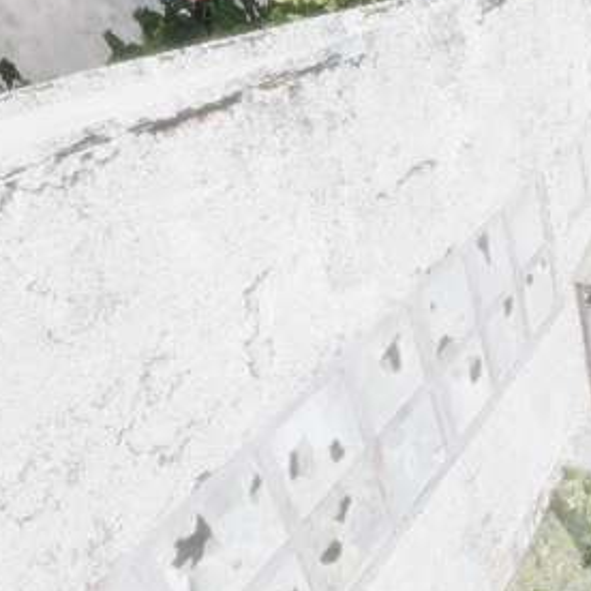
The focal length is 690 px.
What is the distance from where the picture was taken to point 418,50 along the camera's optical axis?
764cm

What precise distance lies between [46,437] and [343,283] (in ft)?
10.1

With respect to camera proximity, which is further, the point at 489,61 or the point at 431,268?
the point at 489,61

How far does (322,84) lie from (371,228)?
154 centimetres

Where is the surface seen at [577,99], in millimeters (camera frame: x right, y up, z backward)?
(4962, 3471, -11262)

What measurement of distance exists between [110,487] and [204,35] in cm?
3261

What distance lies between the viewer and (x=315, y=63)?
21.1 ft

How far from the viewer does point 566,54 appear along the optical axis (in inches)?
426

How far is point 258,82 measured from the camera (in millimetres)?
5932

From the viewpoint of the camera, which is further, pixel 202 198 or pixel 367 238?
pixel 367 238

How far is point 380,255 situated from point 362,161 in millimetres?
1015

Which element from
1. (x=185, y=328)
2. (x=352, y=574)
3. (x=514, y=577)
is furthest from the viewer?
(x=514, y=577)

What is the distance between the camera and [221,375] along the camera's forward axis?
229 inches

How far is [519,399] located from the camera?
9.97m

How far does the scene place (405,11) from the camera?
627 inches

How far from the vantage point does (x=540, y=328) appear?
10616 mm

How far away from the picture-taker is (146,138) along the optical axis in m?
5.20

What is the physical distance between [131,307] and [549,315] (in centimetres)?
782

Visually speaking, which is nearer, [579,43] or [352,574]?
[352,574]

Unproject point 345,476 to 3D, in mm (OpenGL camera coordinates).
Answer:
(562, -1841, -7106)

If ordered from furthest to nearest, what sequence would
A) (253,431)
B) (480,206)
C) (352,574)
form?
(480,206)
(352,574)
(253,431)

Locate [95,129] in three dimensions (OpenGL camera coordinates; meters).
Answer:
(-1.29, 1.13, -4.93)

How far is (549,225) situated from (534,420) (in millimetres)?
3169
